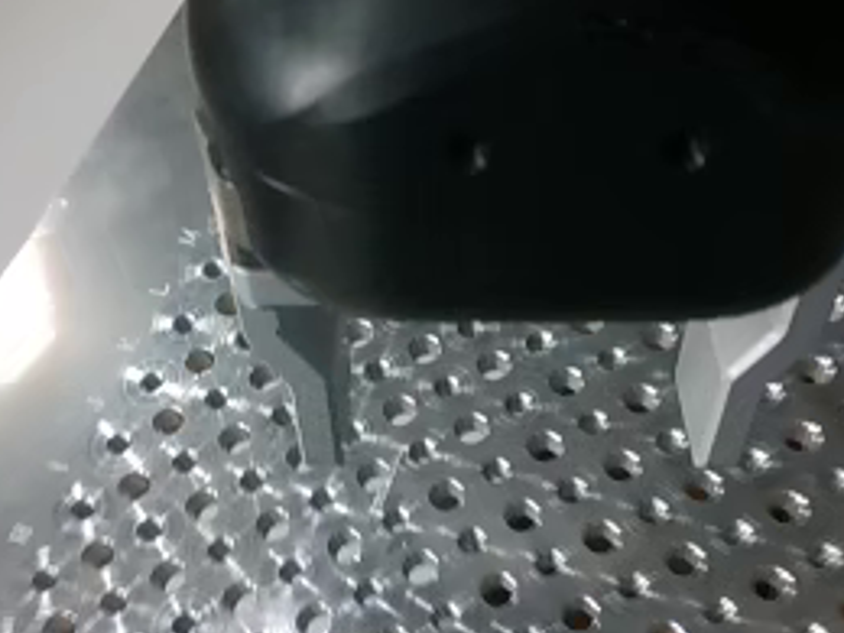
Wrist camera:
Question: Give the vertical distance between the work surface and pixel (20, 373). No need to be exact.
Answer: Approx. 0 cm.

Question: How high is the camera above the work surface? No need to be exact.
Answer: Approx. 23 cm.

